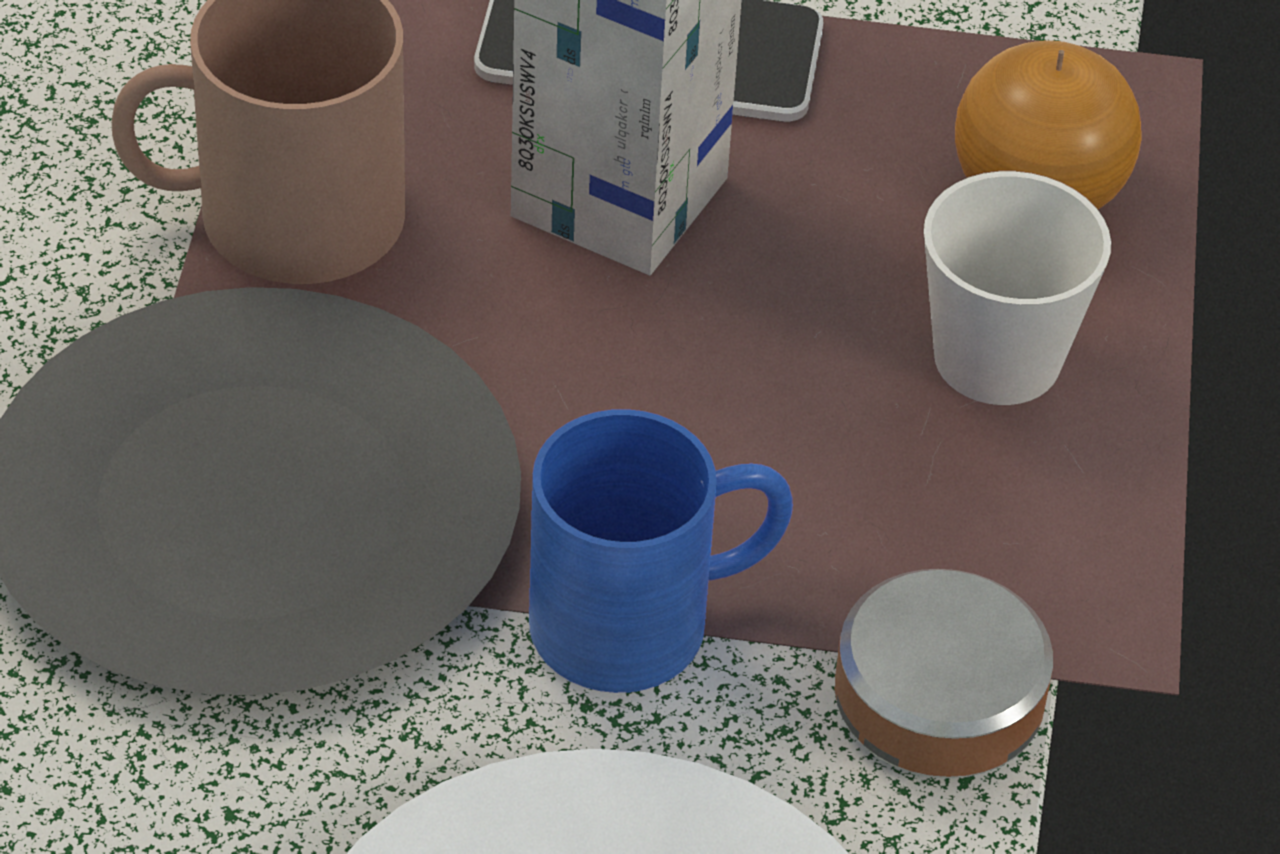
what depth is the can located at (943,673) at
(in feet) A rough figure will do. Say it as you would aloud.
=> Five feet.
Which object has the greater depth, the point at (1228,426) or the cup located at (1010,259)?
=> The point at (1228,426).
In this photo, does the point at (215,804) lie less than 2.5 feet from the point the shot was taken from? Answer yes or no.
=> No.
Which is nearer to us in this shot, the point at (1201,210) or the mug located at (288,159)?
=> The mug located at (288,159).
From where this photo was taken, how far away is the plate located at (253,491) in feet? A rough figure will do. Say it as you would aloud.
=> Five feet.
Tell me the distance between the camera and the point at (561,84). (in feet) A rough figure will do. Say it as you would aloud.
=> Five feet.
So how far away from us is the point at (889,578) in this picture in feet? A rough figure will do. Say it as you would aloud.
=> Five feet.
